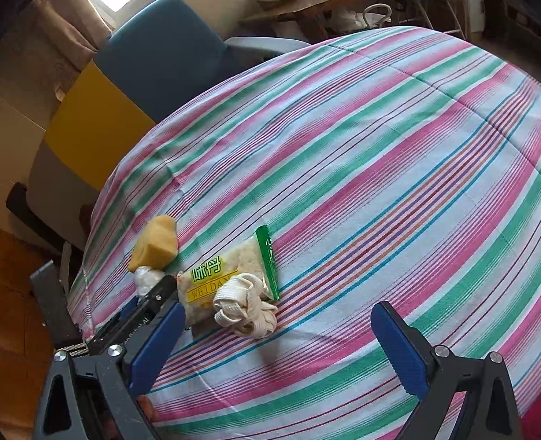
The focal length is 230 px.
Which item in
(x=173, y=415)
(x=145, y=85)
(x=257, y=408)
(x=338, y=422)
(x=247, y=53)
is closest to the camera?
(x=338, y=422)

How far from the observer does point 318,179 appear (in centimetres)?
20.2

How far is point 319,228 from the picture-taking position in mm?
182

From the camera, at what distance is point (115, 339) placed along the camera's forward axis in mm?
123

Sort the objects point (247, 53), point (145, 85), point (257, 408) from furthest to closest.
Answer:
point (145, 85), point (247, 53), point (257, 408)

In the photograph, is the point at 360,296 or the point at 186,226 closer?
the point at 360,296

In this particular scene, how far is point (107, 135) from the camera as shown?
0.646 metres

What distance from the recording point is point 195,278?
0.189 meters

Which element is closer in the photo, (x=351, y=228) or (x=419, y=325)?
(x=419, y=325)

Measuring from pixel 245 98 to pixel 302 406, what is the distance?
1.265 ft

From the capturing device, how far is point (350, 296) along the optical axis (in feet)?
0.483

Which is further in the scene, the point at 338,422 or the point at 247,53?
the point at 247,53

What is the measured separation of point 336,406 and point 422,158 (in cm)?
21.1

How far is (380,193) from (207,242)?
6.96 inches

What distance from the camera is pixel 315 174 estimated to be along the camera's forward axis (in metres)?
0.206

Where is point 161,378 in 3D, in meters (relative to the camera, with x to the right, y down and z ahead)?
(-0.128, 0.178, 0.189)

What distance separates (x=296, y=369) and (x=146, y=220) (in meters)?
0.295

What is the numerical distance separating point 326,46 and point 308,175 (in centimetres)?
29.3

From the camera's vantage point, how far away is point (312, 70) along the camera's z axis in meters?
0.284

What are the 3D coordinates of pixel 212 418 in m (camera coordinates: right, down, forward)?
(-0.057, 0.185, 0.145)

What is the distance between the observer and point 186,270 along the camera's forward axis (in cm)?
23.3

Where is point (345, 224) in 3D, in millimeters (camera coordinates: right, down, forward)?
(60, 3, 172)

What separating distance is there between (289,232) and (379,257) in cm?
7.9
